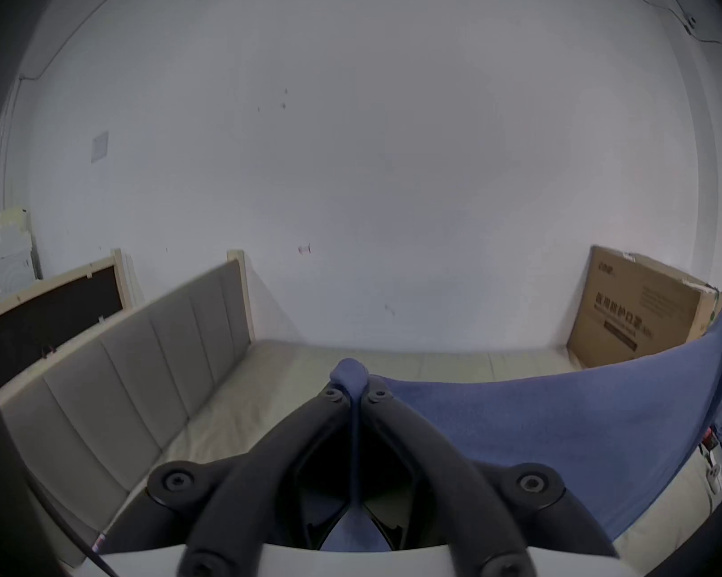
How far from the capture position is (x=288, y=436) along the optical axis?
0.067 metres

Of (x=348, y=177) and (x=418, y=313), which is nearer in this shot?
(x=348, y=177)

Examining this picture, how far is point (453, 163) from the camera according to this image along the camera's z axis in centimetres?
77.6

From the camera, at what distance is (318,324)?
3.387 ft

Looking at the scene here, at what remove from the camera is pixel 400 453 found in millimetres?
66

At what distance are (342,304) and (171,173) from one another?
0.977 meters

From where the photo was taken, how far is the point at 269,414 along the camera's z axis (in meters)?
0.662

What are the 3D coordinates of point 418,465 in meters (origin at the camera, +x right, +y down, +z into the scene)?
(0.016, 0.048, 0.058)

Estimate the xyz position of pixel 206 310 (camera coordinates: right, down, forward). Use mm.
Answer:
(-484, 78, 702)

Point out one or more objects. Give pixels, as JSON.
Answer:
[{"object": "padded headboard", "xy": [137, 370]}, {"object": "shirt", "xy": [577, 427]}]

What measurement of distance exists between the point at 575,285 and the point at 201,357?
4.924 ft

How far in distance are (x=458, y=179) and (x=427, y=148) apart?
15.4 centimetres

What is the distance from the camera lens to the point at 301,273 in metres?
0.962

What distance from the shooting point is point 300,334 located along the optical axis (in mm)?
1056

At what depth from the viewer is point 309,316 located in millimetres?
1024

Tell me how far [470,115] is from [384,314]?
820mm

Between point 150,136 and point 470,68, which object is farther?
point 150,136
